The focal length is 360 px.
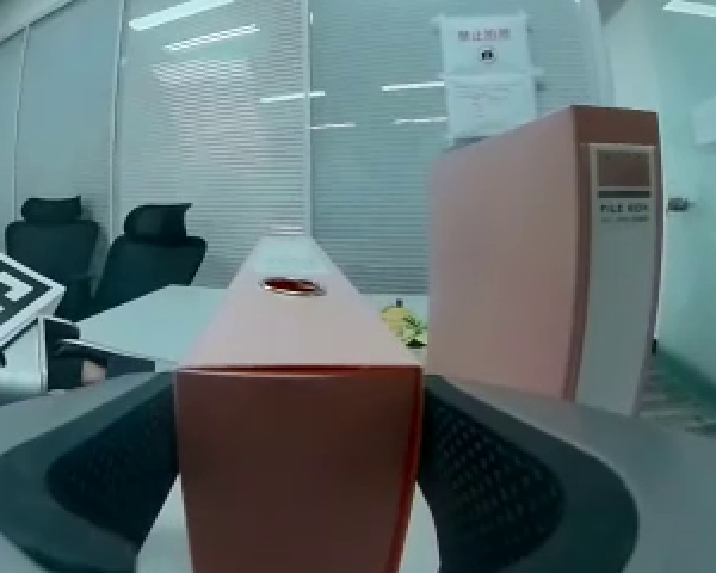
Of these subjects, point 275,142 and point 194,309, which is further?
point 275,142

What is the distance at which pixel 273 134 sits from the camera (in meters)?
1.341

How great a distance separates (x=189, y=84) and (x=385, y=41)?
91.9 cm

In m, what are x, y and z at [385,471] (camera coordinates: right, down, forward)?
(0.007, 0.045, 0.087)

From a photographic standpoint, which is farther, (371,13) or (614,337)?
(371,13)

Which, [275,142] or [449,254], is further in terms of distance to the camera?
[275,142]

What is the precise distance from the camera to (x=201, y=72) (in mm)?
1335

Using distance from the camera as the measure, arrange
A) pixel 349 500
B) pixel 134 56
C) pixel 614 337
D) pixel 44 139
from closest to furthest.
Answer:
pixel 349 500 → pixel 614 337 → pixel 134 56 → pixel 44 139

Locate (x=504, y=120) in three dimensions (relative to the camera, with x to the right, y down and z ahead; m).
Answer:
(0.539, -0.559, 1.171)

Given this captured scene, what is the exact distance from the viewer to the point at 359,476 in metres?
0.086

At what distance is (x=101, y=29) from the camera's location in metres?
1.386

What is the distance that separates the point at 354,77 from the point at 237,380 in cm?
141.7

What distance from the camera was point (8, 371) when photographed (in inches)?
5.04

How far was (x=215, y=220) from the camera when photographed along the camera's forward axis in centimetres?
147.4

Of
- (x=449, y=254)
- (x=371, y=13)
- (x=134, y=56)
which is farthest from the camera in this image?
(x=134, y=56)

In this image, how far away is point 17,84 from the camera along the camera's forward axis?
1.600m

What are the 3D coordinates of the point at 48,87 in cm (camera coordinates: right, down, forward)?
(-196.7, -120.2, 154.0)

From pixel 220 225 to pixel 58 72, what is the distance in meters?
1.628

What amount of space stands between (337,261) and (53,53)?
90.66 inches

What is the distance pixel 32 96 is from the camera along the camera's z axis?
158.5cm

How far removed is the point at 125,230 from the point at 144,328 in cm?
83.8

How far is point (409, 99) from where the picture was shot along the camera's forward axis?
1.225 metres
